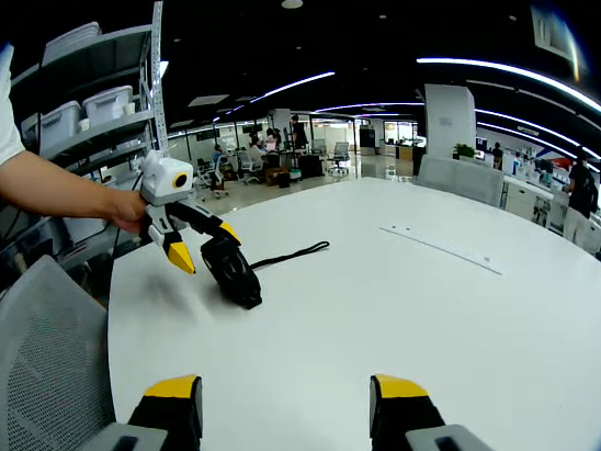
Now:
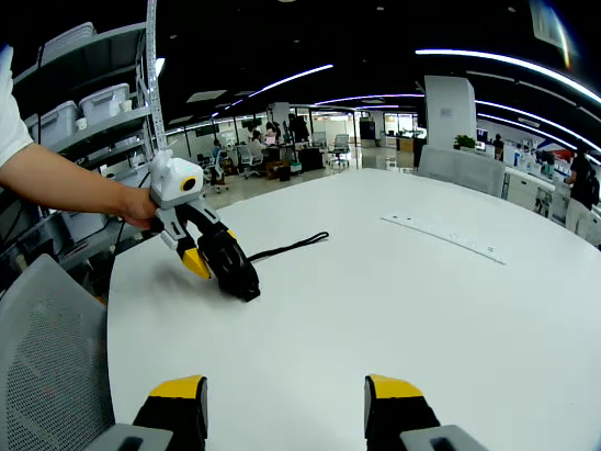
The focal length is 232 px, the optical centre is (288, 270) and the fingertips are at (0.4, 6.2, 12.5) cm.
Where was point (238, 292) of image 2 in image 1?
[240, 299]
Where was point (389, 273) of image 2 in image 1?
[389, 283]
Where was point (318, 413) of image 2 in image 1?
[318, 421]
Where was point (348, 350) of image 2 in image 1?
[348, 359]
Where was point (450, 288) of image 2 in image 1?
[447, 298]
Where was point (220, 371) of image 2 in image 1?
[219, 377]
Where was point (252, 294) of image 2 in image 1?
[254, 302]
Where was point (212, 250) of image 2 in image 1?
[214, 257]
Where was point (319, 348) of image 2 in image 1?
[320, 356]
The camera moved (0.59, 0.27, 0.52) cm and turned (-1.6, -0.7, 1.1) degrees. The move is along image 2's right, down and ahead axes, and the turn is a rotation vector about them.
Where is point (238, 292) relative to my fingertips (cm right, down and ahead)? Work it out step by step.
Same point in image 1: (240, 299)
Lens distortion: small
With the camera's turn undone = (240, 299) rotated by (1.6, 0.7, -1.1) degrees = (244, 293)
Shift in x = 244 - 238 = 6 px, too small to triangulate
Depth by eye ≈ 30.3 cm
Right of the camera = (x - centre x) · depth / focal length = (238 - 288) · 30.3 / 232 = -6.5 cm
Down from the camera = (y - centre y) · depth / focal length = (292 - 270) · 30.3 / 232 = 2.9 cm
From the fingertips = (right, down, depth) - fingertips = (-6.5, 2.9, 30.3) - (0.4, 6.2, 12.5) = (-6.9, -3.3, 17.8) cm
Between the fingers? no
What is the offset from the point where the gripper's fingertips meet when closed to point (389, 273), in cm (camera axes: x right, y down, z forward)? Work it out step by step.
Same point in image 1: (389, 283)
Lens distortion: small
With the camera's turn undone = (389, 283) rotated by (1.6, 0.7, -1.1) degrees = (392, 275)
Shift in x = 392 - 389 = 3 px, too small to triangulate
Depth by eye ≈ 31.5 cm
Right of the camera ≈ 14.8 cm
Down from the camera ≈ 0.5 cm
From the fingertips = (right, down, depth) - fingertips = (14.8, 0.5, 31.5) - (0.4, 6.2, 12.5) = (14.4, -5.7, 19.0) cm
Between the fingers? no
